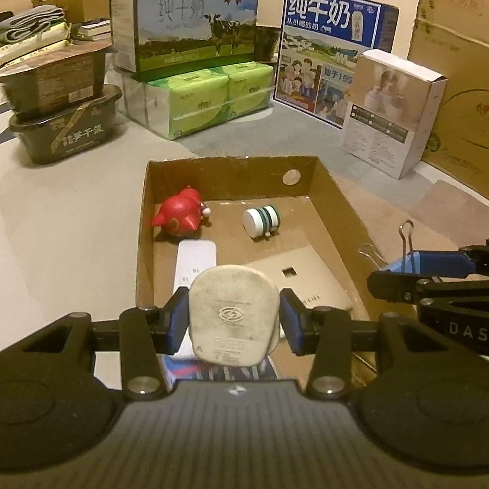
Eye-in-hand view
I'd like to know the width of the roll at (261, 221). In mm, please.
41 mm or so.
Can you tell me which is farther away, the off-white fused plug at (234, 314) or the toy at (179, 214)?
The toy is the farther one.
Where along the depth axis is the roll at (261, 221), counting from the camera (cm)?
Roughly 34.0 cm from the viewpoint.
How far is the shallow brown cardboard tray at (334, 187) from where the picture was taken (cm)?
Depth: 35.2 cm.
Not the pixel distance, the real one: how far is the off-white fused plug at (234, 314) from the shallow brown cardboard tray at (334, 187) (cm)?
About 25.6 cm, straight-line.
